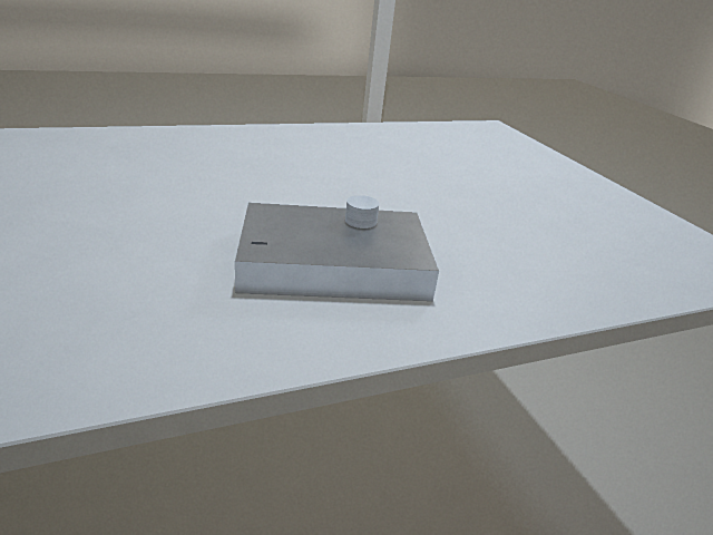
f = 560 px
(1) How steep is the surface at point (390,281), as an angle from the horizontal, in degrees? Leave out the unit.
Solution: 90
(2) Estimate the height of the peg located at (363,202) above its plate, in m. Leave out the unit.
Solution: 0.026
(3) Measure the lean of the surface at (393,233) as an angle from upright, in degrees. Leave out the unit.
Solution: 90
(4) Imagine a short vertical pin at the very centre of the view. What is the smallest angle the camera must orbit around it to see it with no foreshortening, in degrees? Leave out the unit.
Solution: 31
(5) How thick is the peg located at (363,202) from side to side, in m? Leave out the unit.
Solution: 0.040
